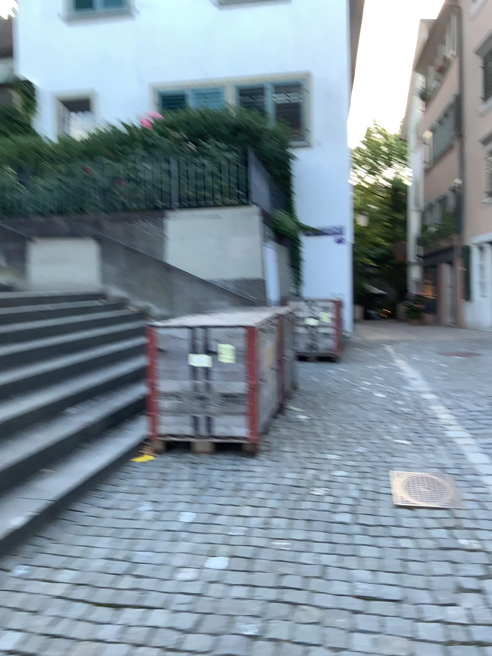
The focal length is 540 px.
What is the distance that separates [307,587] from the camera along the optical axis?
223cm

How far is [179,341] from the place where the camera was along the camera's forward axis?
12.7 feet

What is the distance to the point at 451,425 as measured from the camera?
14.4ft

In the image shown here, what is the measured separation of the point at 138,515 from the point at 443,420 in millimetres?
2757

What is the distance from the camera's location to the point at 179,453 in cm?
389

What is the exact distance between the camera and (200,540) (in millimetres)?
2607

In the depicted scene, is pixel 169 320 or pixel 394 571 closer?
pixel 394 571

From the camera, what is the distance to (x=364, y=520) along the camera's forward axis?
2811 mm

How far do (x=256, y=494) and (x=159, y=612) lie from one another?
1.15m

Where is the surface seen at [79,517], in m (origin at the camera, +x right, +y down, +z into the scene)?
(-0.87, 1.03, 2.86)

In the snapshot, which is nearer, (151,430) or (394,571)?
(394,571)

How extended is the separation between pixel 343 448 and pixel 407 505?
97cm

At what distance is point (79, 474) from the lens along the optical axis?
10.7 ft

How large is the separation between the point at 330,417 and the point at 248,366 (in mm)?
1251

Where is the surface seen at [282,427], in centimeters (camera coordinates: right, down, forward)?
(30, 88, 445)

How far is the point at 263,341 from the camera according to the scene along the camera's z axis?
4062mm

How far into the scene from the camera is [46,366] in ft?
15.2

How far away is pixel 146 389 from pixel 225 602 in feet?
6.66

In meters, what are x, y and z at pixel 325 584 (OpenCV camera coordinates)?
(0.33, 1.09, 2.25)

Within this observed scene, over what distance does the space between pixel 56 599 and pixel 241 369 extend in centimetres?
196
